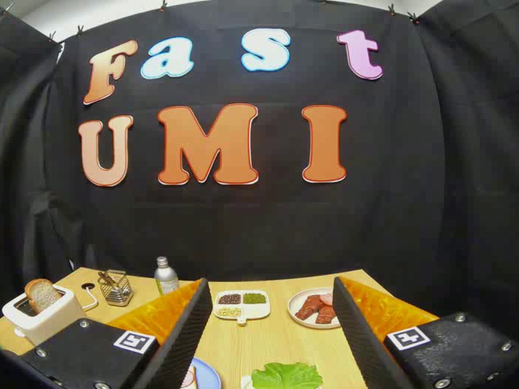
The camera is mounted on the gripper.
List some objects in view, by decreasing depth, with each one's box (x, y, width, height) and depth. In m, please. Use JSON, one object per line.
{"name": "orange letter", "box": [302, 105, 44, 78], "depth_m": 0.859}
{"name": "orange letter", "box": [78, 115, 55, 72], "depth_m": 0.845}
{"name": "orange letter", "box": [158, 103, 100, 82], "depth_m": 0.835}
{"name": "orange letter", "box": [83, 39, 55, 66], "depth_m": 0.815}
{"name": "brown cooked meat", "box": [295, 295, 28, 26], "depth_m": 0.598}
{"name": "white divided tray", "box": [213, 289, 58, 31], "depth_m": 0.586}
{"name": "clear bottle", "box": [155, 257, 24, 38], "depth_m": 0.554}
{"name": "black wire basket", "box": [97, 269, 36, 37], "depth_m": 0.551}

